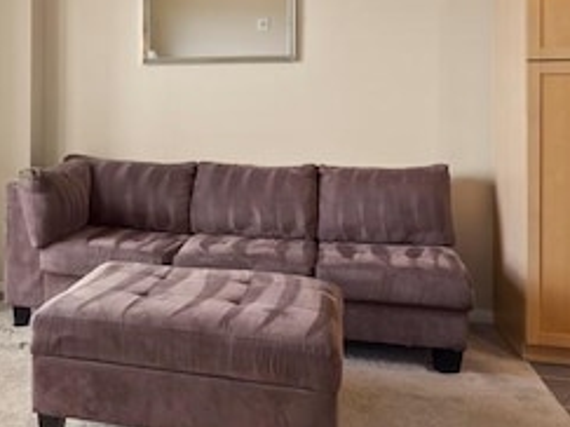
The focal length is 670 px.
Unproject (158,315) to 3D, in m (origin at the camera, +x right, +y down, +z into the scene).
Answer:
(-0.40, 0.31, 2.11)

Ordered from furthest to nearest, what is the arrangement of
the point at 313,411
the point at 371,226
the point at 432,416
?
the point at 371,226, the point at 432,416, the point at 313,411

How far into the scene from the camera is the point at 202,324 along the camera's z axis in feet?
6.82

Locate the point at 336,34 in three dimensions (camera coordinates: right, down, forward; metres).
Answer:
(0.26, -1.02, 3.87)

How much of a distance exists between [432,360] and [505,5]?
174cm

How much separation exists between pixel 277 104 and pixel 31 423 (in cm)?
228

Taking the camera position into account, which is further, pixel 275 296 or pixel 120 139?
pixel 120 139

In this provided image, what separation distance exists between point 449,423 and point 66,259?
1.75 metres

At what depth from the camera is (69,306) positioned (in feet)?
7.01

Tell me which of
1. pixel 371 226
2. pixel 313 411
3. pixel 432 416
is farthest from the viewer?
pixel 371 226

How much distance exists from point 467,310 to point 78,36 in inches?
103

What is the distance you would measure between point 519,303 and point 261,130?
1.53m

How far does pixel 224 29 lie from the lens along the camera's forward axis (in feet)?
12.7

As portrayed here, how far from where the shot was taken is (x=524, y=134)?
10.9 ft

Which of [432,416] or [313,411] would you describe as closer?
[313,411]

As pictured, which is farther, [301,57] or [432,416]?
[301,57]

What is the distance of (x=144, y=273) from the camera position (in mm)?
2568

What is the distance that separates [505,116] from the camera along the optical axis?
3.61 metres

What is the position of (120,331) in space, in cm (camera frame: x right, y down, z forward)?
(-52, 37, 208)

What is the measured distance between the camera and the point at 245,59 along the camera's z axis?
390cm

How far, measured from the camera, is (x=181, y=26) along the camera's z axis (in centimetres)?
388

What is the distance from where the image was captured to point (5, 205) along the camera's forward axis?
3448 mm

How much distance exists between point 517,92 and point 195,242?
5.37 feet
